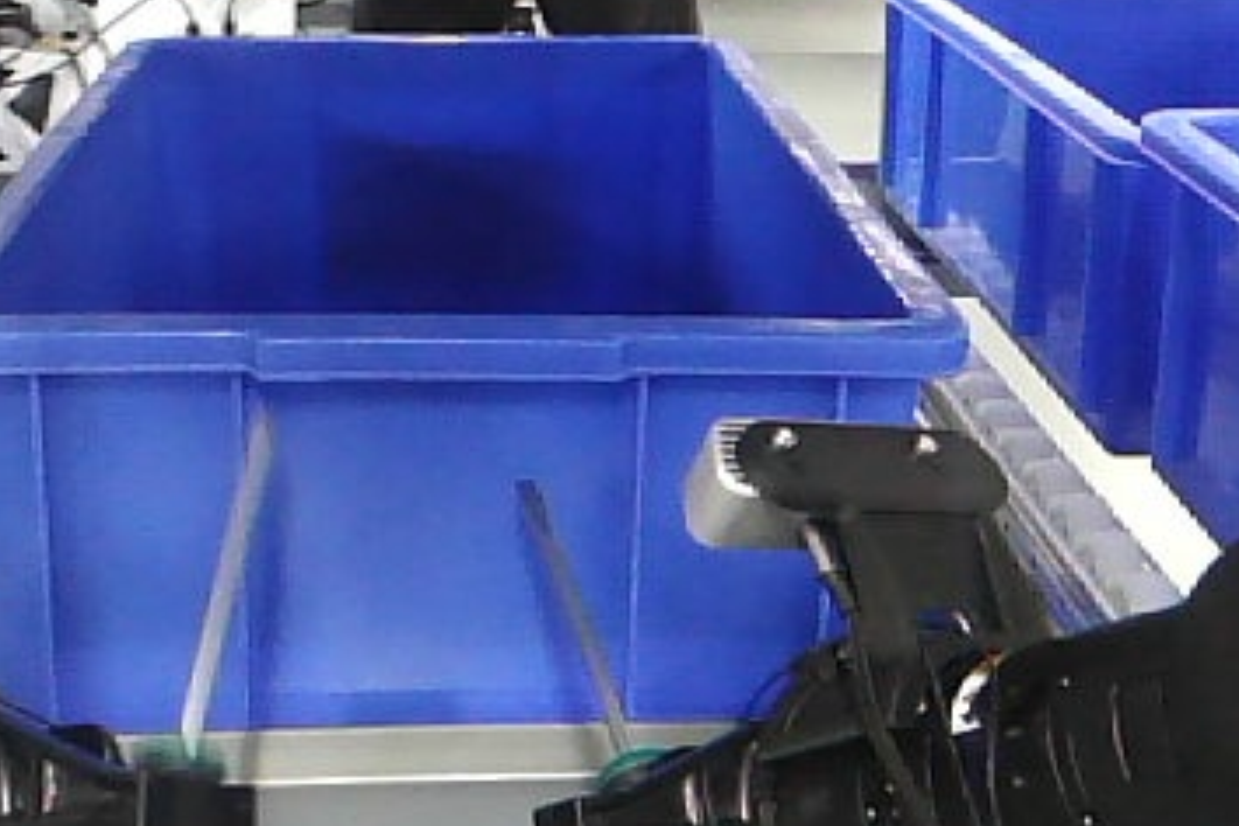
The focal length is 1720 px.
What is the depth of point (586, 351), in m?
0.56
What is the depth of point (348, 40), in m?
1.00
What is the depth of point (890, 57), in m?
1.23
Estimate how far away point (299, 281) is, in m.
1.04
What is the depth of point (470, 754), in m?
0.61
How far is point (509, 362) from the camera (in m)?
0.56
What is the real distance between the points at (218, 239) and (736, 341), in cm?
52.4
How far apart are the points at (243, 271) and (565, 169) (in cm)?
20.3
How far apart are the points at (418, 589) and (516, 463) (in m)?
0.06
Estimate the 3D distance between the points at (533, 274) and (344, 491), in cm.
45.8
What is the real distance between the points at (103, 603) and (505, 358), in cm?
17.3
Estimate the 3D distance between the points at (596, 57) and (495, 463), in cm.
45.3
